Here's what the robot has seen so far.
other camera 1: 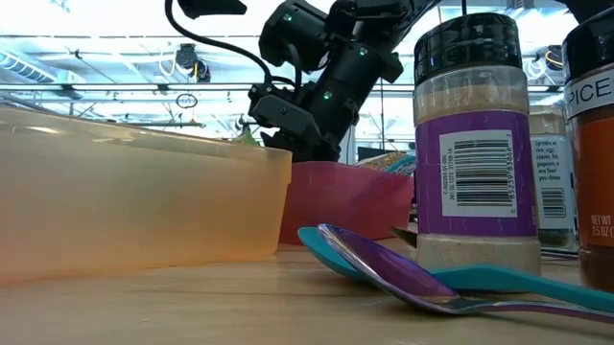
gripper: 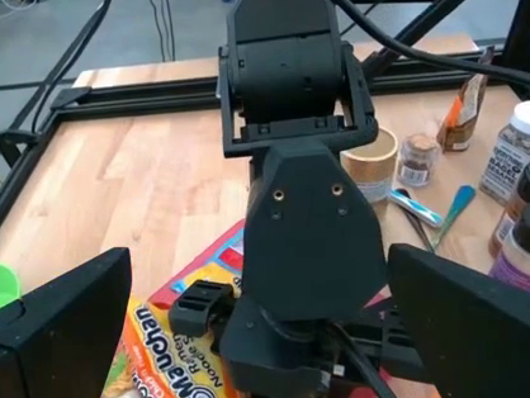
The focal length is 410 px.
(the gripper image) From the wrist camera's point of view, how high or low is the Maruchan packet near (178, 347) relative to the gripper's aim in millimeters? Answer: Approximately 160 mm down.
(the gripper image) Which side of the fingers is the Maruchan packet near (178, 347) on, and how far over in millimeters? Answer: Looks like 40 mm left.
